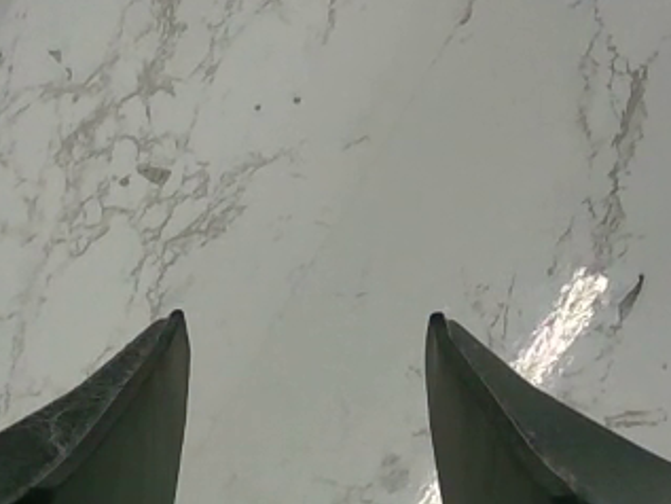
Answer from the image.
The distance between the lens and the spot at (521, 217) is 11.3 in.
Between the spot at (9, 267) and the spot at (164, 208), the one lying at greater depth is the spot at (9, 267).
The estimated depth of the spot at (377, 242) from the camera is 12.7 in.
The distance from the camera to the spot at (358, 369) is 12.5 in.
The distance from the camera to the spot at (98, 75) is 17.7 in.
